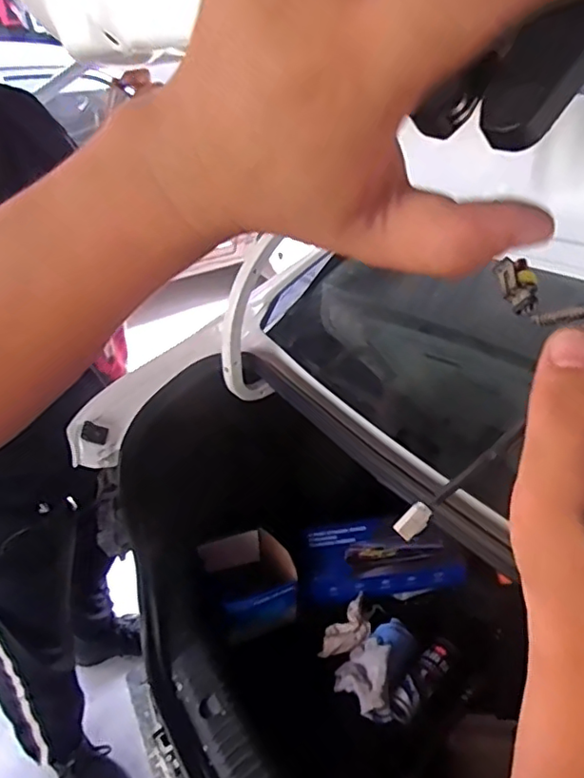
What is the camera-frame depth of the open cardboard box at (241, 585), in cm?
114.6
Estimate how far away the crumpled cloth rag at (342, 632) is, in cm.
110.1
